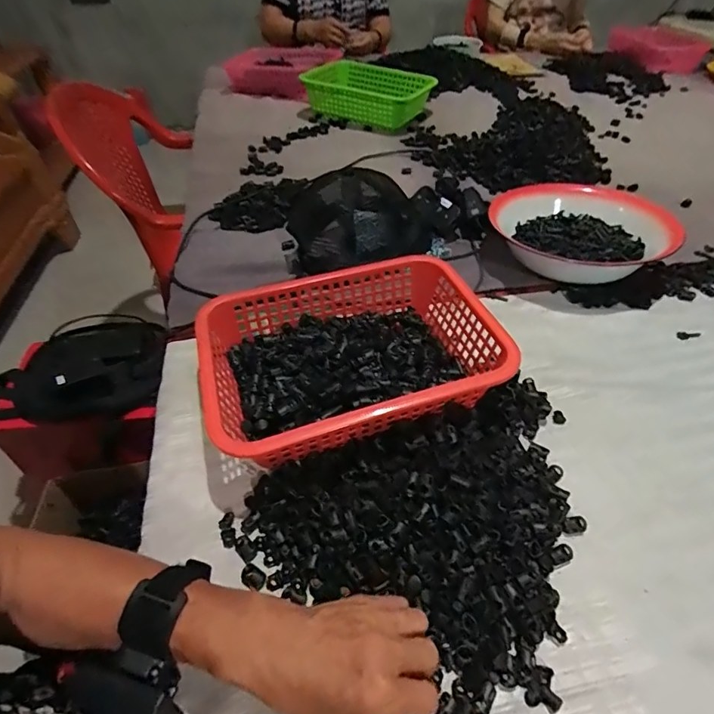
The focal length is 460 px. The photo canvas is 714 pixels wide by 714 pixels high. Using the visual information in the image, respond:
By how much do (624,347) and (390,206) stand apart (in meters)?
0.392

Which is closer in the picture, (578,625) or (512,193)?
(578,625)

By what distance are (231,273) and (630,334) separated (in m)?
0.546

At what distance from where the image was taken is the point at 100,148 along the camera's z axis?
1.004 meters

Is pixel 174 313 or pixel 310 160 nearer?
pixel 174 313

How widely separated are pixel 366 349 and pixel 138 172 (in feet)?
2.897

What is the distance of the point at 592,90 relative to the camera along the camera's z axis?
4.188 feet

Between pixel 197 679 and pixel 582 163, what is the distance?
99.2 centimetres

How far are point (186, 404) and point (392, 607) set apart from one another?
0.307 m

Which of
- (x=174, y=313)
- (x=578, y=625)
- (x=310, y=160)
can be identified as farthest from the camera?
(x=310, y=160)

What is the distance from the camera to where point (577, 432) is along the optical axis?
1.617 feet

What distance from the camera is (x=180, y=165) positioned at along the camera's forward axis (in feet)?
3.608

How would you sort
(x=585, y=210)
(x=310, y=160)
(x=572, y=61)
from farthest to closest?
(x=572, y=61) → (x=310, y=160) → (x=585, y=210)

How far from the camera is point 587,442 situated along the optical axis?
0.486 m

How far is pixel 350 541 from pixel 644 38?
6.214 feet

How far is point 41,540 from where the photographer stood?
314 millimetres

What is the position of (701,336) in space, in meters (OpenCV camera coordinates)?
(0.439, -0.026, 0.590)

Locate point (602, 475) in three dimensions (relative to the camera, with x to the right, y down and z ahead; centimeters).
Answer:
(24.4, 11.8, 46.1)

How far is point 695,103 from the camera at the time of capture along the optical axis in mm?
1211

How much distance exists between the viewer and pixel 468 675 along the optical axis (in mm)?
338

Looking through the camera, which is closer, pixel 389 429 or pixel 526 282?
pixel 389 429

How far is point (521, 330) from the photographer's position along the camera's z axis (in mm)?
598

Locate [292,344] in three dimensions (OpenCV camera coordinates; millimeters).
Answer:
(-74, -15, 529)
